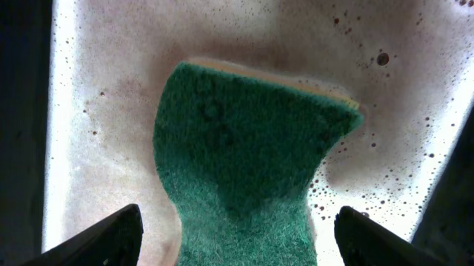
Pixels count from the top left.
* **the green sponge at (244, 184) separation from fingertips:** 1.7 centimetres
